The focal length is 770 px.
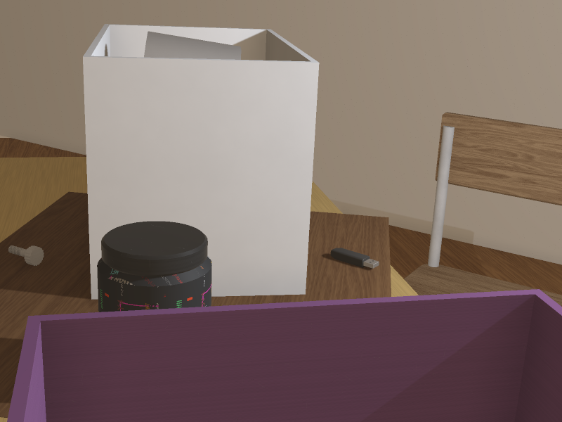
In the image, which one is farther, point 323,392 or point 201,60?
point 201,60

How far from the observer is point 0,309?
2.243 ft

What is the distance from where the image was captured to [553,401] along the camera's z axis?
0.452m

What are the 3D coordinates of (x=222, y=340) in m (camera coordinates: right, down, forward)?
(-0.033, 0.072, 0.433)

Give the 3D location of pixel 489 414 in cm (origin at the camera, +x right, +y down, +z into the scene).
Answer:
(13.2, 12.9, 49.0)

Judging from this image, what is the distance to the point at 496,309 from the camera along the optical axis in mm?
466

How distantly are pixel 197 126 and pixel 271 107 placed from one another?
6.7 cm

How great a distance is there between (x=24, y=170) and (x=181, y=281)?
0.656 meters

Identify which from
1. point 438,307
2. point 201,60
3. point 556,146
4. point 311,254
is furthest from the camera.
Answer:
point 556,146

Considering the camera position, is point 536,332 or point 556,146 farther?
point 556,146

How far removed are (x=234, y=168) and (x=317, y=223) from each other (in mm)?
270

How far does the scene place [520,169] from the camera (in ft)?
5.890

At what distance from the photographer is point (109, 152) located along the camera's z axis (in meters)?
0.670

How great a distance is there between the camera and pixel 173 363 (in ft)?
1.413

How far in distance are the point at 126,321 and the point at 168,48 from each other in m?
0.449

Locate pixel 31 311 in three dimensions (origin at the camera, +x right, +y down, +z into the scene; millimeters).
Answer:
(-219, 88, 682)

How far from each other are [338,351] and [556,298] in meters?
1.494

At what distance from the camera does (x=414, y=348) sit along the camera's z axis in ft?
1.516

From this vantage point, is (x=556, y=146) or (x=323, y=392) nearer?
(x=323, y=392)

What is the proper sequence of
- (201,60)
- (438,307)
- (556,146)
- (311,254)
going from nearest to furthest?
1. (438,307)
2. (201,60)
3. (311,254)
4. (556,146)

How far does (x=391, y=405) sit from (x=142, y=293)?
180mm

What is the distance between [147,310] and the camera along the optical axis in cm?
42.3

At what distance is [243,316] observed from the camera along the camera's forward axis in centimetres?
43.1
